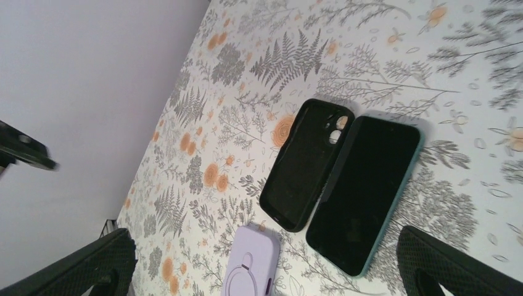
narrower than 3.1 cm, the phone at <383, 142>? True or false? Answer: false
I need the length of the phone at <383, 142>. Answer: 14 cm
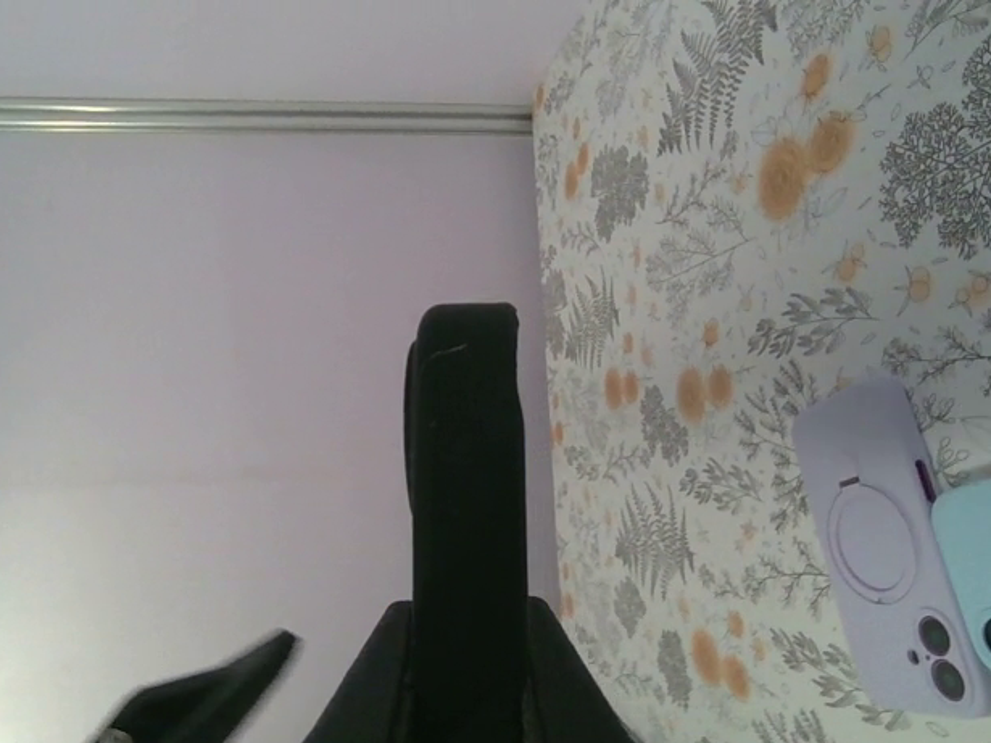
I need the length of the lilac case at <854, 434>. Answer: 15 cm
